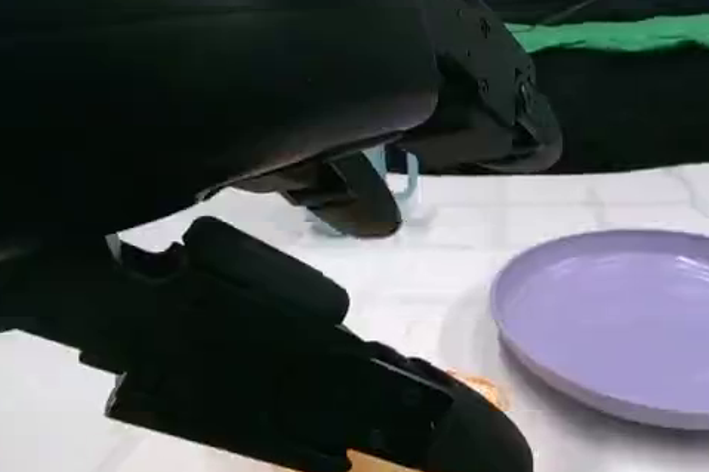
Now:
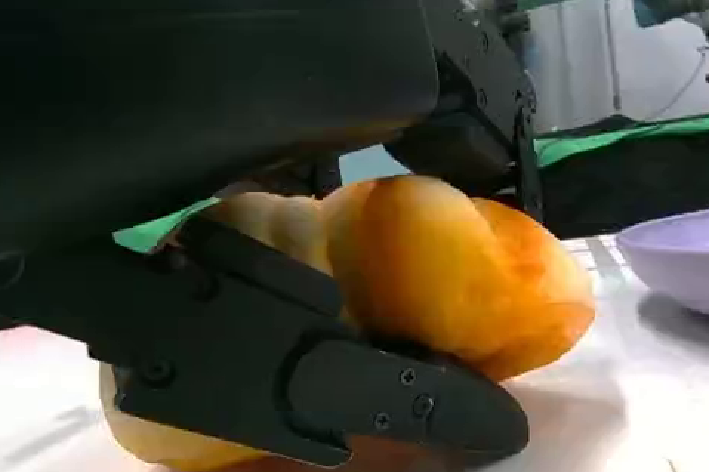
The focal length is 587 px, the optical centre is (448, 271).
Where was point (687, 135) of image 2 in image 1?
[607, 50]
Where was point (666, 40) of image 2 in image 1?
out of view
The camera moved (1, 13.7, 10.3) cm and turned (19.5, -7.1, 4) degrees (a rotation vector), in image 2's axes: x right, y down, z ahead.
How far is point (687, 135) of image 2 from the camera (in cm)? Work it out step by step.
Same point in image 1: (607, 50)
Lens distortion: small
Without the rotation = (607, 50) rotated by (-19.5, 7.1, -4) degrees = (666, 243)
Parallax in y = 243 - 135 = 108 px
Pixels from centre = 243 - 271 = -28 px
Depth = (focal length × move down - pixels from centre × move ahead) / parallax = (587 × 13.7 - (-28) × 10.3) / 108 = (8041.9 - (-288.4)) / 108 = 8330.3 / 108 = 77.1 cm
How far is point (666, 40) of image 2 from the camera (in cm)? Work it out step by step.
Same point in image 1: out of view, so can't triangulate
Depth by eye ≈ 181.6 cm
